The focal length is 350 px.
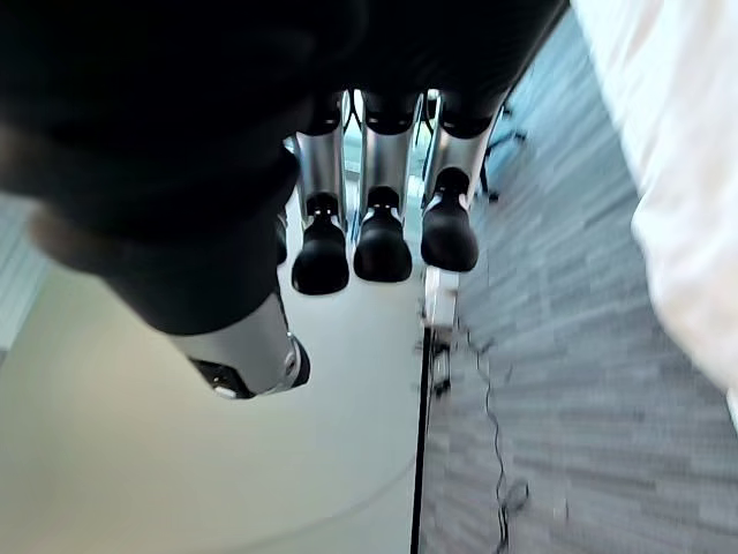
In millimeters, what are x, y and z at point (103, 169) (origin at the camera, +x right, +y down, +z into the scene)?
(-46, -22, 62)

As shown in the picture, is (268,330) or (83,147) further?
(268,330)

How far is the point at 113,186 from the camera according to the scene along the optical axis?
6.5 centimetres

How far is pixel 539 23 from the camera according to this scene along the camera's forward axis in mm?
89

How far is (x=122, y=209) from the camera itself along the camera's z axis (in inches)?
2.72

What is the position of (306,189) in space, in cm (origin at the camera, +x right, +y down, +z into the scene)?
(-2.5, -4.7, 16.3)

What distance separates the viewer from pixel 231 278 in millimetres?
91

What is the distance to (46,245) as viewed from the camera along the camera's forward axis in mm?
76

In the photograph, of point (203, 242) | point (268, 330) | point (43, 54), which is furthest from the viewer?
point (268, 330)

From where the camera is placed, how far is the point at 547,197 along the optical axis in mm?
1752

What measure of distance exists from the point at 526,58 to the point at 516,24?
36 mm

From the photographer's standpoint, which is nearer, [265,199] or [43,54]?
[43,54]

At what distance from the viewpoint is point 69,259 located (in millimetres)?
77

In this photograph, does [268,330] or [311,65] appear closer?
[311,65]

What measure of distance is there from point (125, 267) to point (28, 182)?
0.074 ft

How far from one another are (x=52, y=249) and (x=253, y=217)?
0.04 m

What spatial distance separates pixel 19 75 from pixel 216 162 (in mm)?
29

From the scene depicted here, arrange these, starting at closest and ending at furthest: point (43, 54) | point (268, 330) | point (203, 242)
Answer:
point (43, 54) < point (203, 242) < point (268, 330)

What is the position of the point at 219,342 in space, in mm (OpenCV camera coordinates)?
(-45, 17, 112)

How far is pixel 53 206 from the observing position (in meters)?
0.07

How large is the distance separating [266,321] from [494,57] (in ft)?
0.33

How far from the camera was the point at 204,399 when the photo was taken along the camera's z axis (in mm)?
2407
